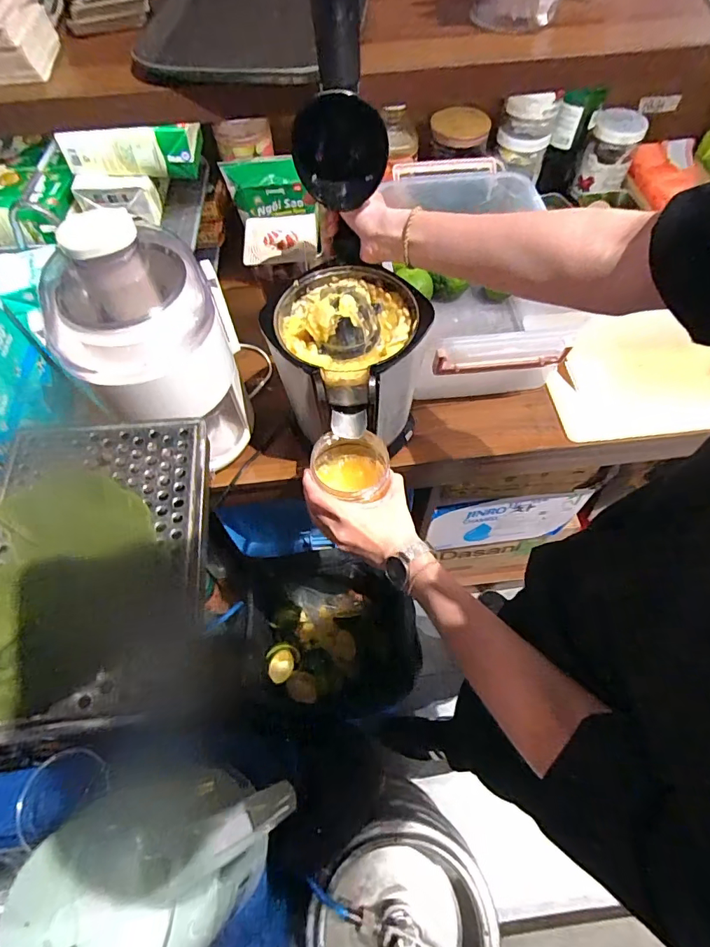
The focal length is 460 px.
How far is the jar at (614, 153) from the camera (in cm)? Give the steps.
Opposite edges: (621, 107), (595, 199)
True size ≈ 17.1 cm
Apparent size = √((621 - 595)² + (199 - 107)²) = 96 px
Distance from the camera = focal length × true size / apparent size = 460 × 17.1 / 96 = 81.9 cm
